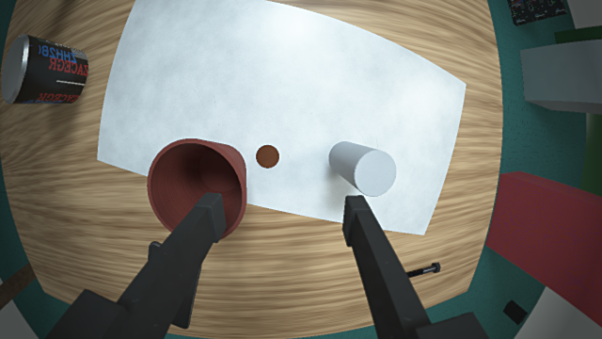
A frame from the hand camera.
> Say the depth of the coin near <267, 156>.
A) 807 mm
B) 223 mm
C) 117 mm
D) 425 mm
B
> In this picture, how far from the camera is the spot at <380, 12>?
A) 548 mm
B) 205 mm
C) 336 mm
B
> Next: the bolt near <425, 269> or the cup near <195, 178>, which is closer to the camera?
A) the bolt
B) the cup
B
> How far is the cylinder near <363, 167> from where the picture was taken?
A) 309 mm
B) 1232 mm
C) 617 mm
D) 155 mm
D
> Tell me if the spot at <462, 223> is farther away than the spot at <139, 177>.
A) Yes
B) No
A
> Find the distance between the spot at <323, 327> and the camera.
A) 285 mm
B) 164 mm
A
